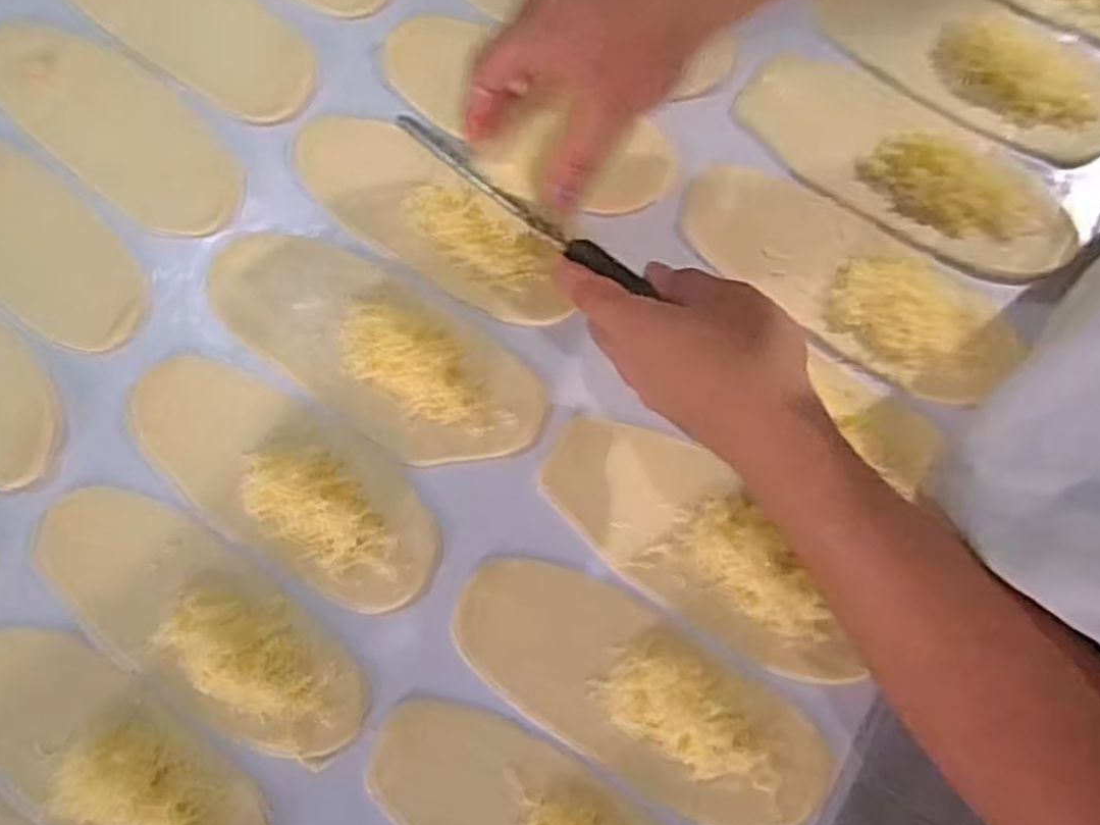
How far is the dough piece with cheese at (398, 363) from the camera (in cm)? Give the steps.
Edges: (227, 244), (522, 451)
Physical size ≈ 22.5 cm
Size in pixels = √((522 − 227)² + (451 − 244)²) = 360 px
Focal length ≈ 780 px
Distance from the camera = focal length × physical size ÷ size in pixels = 780 × 22.5 ÷ 360 = 48.8 cm
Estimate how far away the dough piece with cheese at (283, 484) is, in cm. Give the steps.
Edges: (133, 387), (432, 575)
Physical size ≈ 21.3 cm
Size in pixels = √((432 − 133)² + (575 − 387)²) = 353 px
Distance from the camera = focal length × physical size ÷ size in pixels = 780 × 21.3 ÷ 353 = 47.1 cm
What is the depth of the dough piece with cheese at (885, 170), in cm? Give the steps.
Edges: (752, 77), (1070, 260)
Physical size ≈ 24.0 cm
Size in pixels = √((1070 − 752)² + (260 − 77)²) = 367 px
Distance from the camera = focal length × physical size ÷ size in pixels = 780 × 24.0 ÷ 367 = 51.0 cm
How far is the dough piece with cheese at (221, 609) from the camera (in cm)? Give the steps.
Edges: (52, 505), (351, 743)
Physical size ≈ 22.8 cm
Size in pixels = √((351 − 52)² + (743 − 505)²) = 382 px
Distance from the camera = focal length × physical size ÷ size in pixels = 780 × 22.8 ÷ 382 = 46.6 cm
